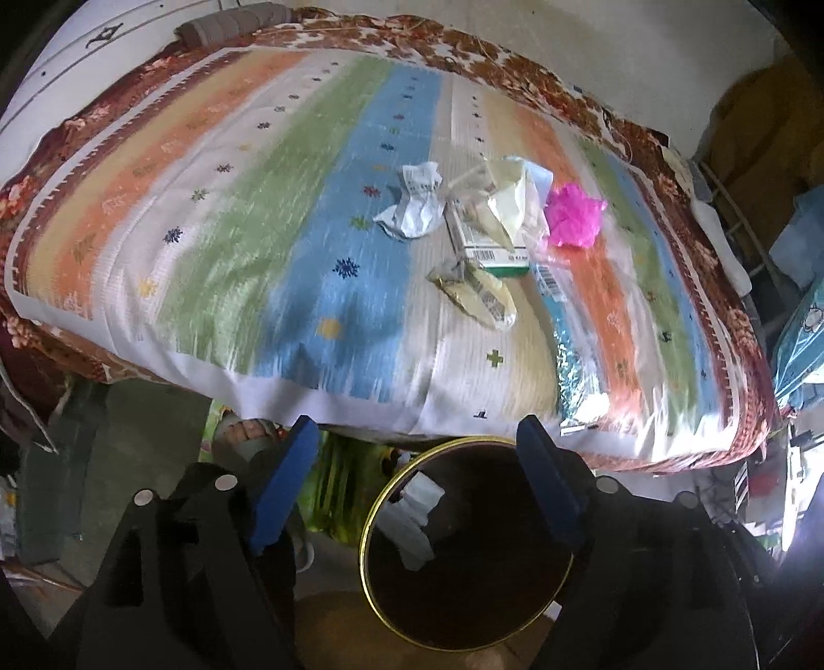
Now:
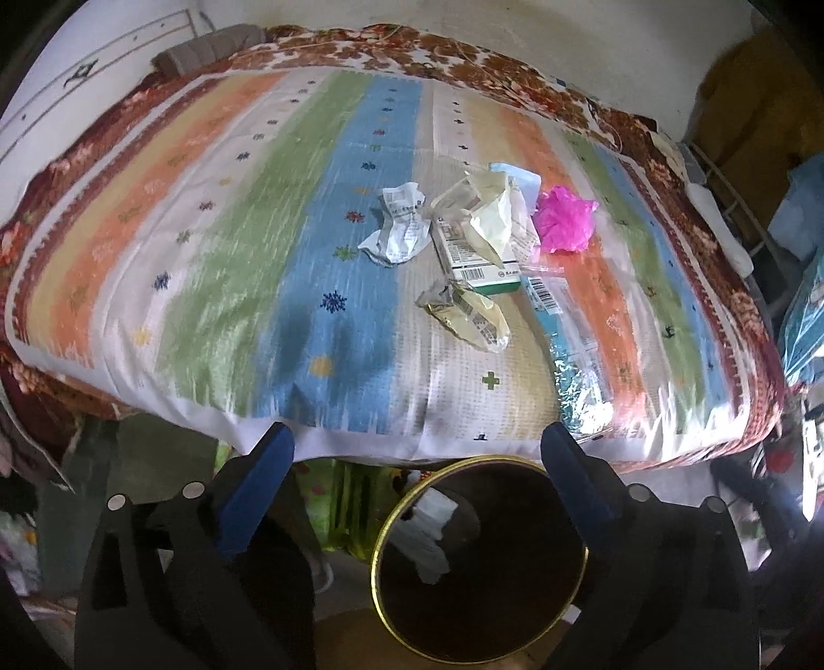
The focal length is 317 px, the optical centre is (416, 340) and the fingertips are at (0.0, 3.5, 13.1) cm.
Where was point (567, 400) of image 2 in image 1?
[567, 385]
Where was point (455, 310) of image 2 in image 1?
[465, 287]
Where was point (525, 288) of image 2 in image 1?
[532, 274]
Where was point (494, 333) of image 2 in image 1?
[502, 311]
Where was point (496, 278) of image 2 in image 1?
[506, 261]
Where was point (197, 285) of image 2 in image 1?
[209, 241]
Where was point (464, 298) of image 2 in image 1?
[475, 275]
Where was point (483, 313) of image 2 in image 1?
[493, 291]
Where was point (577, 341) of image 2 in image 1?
[579, 330]
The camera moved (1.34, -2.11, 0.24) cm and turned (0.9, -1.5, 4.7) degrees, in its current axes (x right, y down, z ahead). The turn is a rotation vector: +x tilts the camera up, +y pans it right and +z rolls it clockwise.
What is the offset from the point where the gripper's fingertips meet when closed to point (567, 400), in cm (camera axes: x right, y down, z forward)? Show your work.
Same point in image 1: (567, 385)
Lens distortion: too large to triangulate
Depth by eye ≈ 27.3 cm
Right of the camera ≈ 14.3 cm
Down from the camera ≈ 5.7 cm
Offset = (right, down, depth) − fingertips = (14.3, 5.7, 27.3) − (0.0, 3.5, 13.1) = (14.3, 2.2, 14.2) cm
Between the fingers? no
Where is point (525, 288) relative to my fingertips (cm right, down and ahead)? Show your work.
Same point in image 1: (532, 274)
Lens distortion: too large to triangulate
Depth by eye ≈ 29.9 cm
Right of the camera ≈ 10.7 cm
Down from the camera ≈ -5.2 cm
Offset = (right, down, depth) − fingertips = (10.7, -5.2, 29.9) − (0.0, 3.5, 13.1) = (10.7, -8.7, 16.8) cm
Between the fingers? no
